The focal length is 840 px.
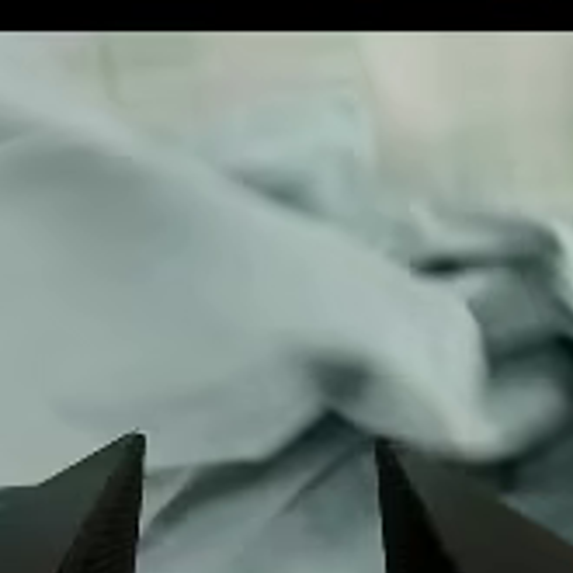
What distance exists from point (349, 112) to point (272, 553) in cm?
19.5

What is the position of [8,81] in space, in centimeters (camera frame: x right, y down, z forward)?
(-9.7, -7.2, 29.6)

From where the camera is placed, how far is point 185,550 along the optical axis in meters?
0.335

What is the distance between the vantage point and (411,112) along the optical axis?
0.387m

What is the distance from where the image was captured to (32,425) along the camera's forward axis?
0.301 meters

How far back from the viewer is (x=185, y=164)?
329 millimetres

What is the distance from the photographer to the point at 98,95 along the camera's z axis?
31.3 centimetres

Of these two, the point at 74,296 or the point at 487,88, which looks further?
the point at 487,88

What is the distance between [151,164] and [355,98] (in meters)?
0.102

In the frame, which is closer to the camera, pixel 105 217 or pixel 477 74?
pixel 105 217

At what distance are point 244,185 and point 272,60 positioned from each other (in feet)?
0.176

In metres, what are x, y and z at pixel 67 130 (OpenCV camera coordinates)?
(-0.079, -0.057, 0.305)

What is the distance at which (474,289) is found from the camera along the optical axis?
409mm

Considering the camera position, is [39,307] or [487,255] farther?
[487,255]

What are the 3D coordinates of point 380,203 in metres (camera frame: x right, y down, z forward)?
(0.042, -0.037, 0.380)

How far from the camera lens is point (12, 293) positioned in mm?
296

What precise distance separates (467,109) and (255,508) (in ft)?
0.692

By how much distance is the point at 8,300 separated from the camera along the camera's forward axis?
29.5 cm

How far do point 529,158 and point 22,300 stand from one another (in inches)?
10.25

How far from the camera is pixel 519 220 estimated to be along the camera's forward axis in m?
0.423

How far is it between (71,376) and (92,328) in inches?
0.77
